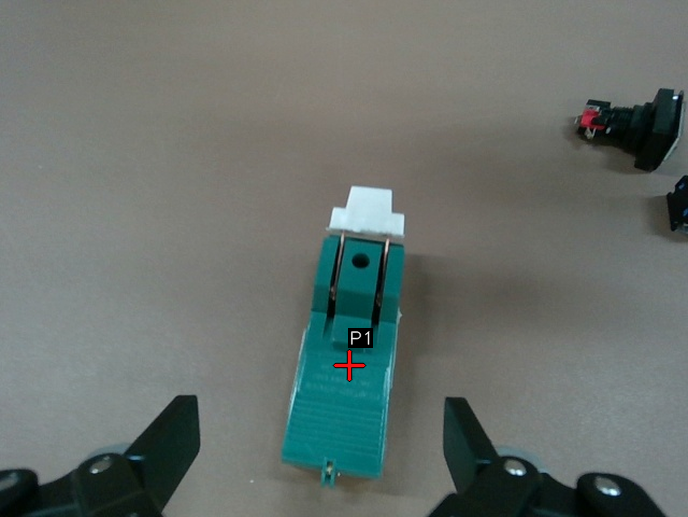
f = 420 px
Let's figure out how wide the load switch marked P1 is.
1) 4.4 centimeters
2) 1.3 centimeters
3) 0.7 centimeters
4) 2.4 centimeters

1

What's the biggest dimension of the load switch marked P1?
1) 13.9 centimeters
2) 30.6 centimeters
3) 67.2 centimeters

1

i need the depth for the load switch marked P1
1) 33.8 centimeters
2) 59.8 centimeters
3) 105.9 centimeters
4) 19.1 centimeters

4

